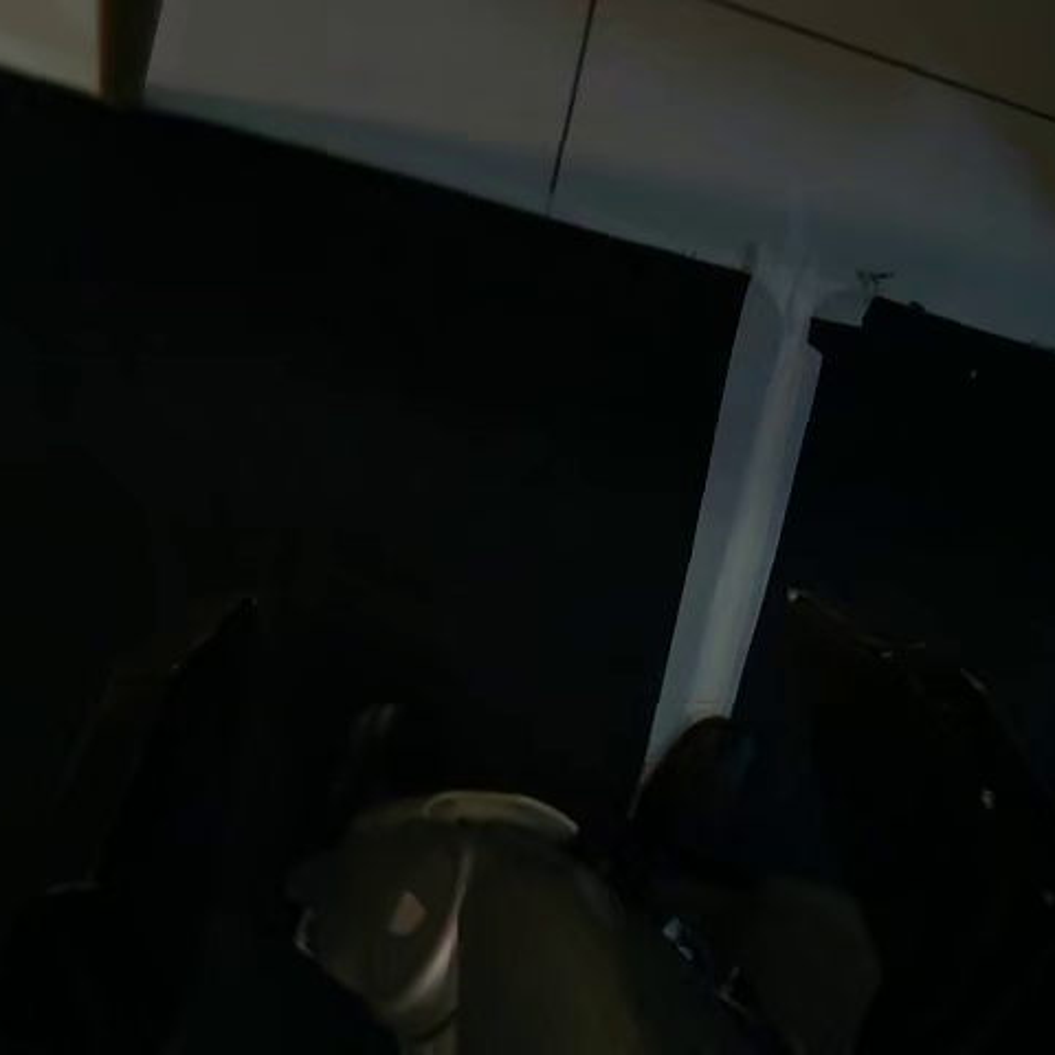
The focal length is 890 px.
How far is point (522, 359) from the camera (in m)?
0.651
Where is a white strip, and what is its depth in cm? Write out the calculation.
Location: (743, 530)
Edges: (693, 722), (803, 240)
Size in pixels = √((803 − 693)² + (722 − 240)²) = 494 px
Actual size ≈ 38.2 cm
Distance = focal length × actual size ÷ size in pixels = 890 × 38.2 ÷ 494 = 68.8 cm
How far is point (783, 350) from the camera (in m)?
0.687
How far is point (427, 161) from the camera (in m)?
0.634
